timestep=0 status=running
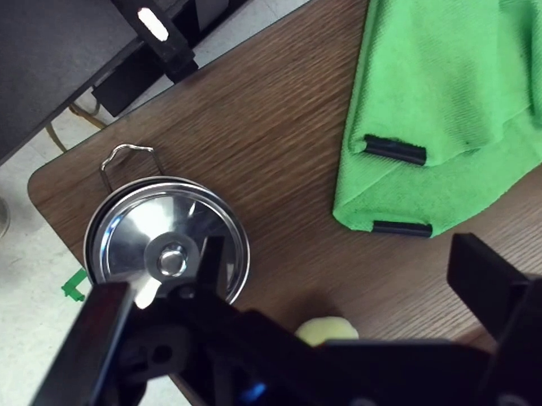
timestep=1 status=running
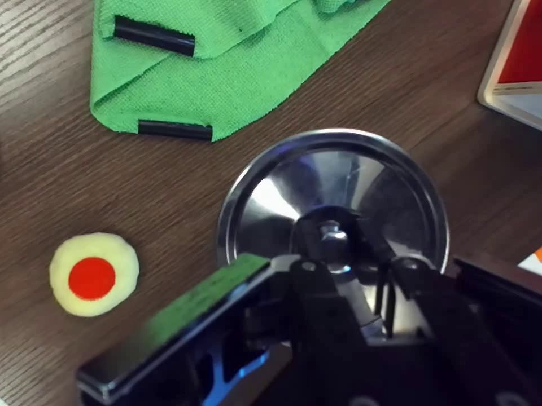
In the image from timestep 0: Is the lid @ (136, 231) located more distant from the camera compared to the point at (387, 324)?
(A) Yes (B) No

B

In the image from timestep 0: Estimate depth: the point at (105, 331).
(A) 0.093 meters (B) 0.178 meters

A

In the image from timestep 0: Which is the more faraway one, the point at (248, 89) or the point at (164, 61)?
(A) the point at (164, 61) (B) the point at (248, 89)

B

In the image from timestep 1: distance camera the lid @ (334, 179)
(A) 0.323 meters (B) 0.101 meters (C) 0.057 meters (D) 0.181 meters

D

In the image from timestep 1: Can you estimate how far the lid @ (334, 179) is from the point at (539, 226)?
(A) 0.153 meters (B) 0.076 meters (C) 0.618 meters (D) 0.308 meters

D

